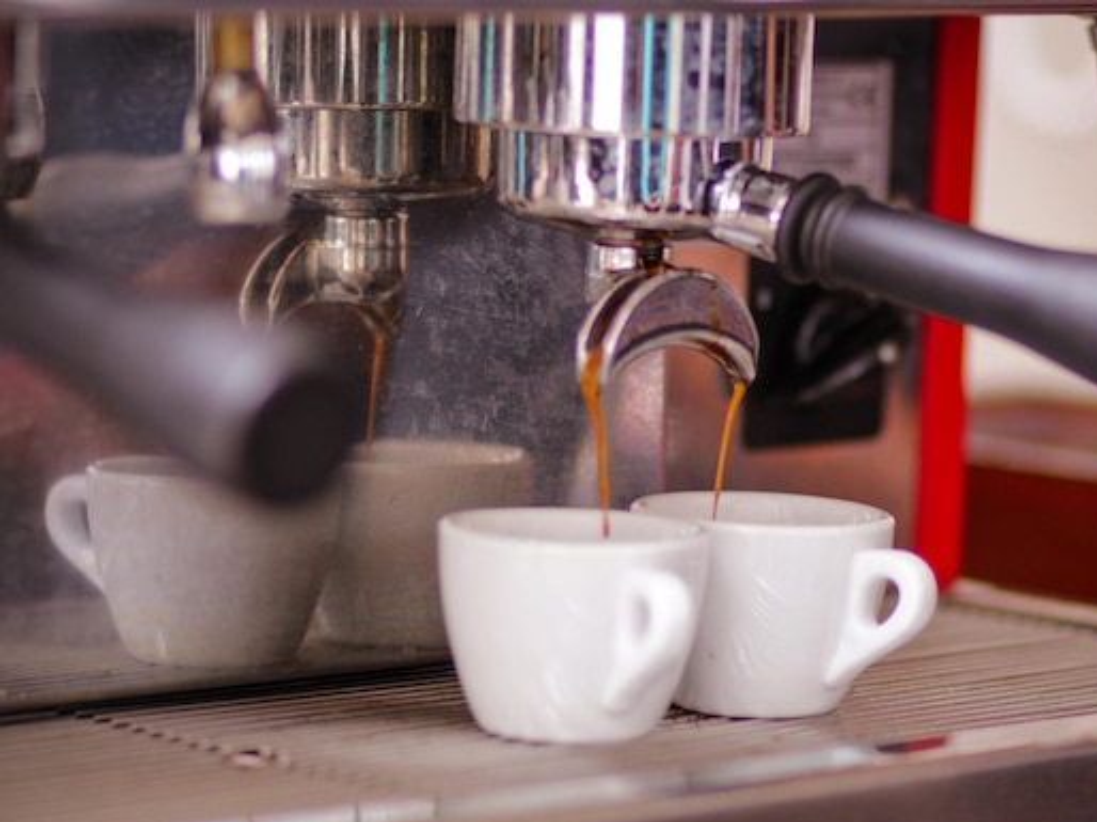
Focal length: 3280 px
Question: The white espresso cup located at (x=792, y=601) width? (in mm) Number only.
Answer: 60

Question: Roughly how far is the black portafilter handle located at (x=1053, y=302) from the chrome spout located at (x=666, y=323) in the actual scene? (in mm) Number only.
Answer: 118

